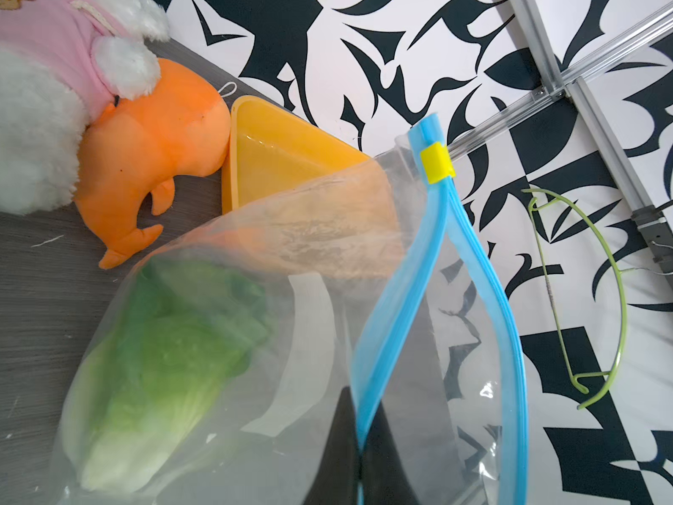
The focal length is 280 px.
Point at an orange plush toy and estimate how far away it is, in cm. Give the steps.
Position in the image: (158, 136)
Opposite edges: (85, 224), (210, 84)
Apparent span = sqrt((210 - 85)^2 + (224 - 84)^2) = 188 px
Physical span ≈ 18.8 cm
Distance = focal length * physical span / apparent span = 280 * 18.8 / 188 = 28.0 cm
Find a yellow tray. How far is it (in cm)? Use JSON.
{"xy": [283, 152], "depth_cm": 51.2}
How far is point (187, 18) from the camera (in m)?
0.421
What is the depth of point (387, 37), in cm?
50.2
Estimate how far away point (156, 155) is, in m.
0.293
